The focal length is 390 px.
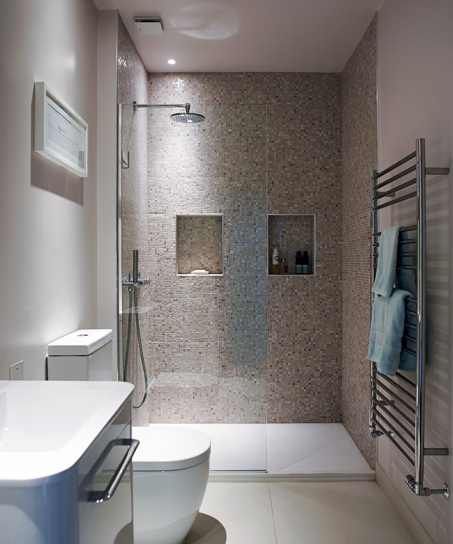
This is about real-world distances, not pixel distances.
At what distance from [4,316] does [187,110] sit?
145 cm

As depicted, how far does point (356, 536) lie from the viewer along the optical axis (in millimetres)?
1804

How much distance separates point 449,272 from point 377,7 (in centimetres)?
166

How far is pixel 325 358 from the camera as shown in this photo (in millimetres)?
2965

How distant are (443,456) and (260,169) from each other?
162cm

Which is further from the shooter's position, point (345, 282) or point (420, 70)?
point (345, 282)

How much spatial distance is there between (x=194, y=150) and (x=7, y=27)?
1.03 meters

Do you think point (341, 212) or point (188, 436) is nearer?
point (188, 436)

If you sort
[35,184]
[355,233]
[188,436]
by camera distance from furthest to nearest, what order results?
[355,233]
[188,436]
[35,184]

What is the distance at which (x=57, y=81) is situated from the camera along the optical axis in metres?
1.68

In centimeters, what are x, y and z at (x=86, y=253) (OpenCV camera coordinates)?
(-74, -10, 205)

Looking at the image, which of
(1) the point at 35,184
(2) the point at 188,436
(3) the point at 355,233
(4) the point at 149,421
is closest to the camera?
(1) the point at 35,184

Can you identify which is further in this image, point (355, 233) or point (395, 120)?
point (355, 233)

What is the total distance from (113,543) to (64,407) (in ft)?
1.14

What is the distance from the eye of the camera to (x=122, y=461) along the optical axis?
3.27 feet

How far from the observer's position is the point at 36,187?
58.6 inches

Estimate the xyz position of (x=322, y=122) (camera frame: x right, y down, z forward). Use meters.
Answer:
(0.73, -1.13, 2.94)

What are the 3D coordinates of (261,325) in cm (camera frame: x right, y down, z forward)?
(20, 31, 223)

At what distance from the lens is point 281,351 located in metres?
2.96

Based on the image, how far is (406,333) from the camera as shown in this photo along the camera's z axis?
1.72 m

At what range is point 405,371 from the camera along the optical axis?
1.81 meters

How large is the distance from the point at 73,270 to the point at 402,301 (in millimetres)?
1521

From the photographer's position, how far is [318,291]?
9.72 ft
